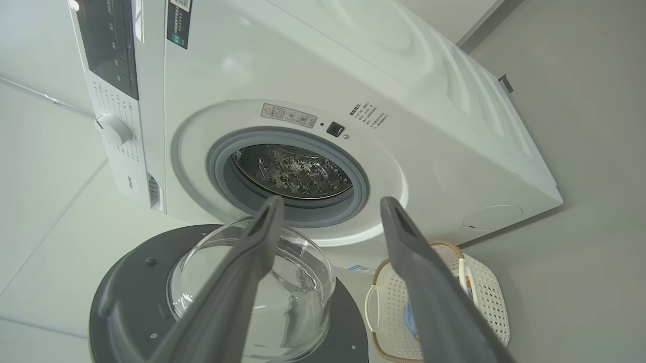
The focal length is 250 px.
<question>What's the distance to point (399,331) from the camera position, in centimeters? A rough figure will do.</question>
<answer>It's about 63 centimeters away.</answer>
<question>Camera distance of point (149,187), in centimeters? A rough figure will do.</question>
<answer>56 centimeters.</answer>
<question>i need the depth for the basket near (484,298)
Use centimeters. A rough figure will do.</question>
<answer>About 45 centimeters.</answer>
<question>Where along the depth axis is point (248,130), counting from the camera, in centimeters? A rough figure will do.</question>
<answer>About 40 centimeters.</answer>
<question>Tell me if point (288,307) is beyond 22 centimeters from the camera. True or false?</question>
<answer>true</answer>
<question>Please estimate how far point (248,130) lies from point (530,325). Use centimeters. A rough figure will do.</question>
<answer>62 centimeters</answer>
